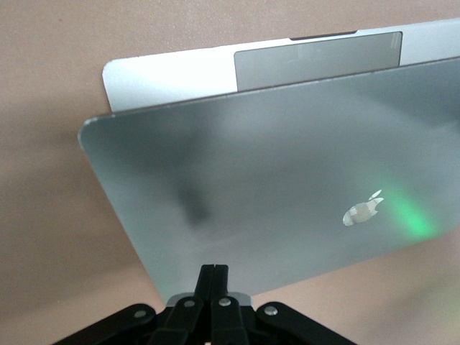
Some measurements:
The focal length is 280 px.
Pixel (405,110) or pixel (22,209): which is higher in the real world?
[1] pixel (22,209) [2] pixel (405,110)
[2] pixel (405,110)
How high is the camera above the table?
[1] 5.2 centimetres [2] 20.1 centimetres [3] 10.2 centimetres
[2] 20.1 centimetres
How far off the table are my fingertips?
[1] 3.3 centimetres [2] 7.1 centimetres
[2] 7.1 centimetres
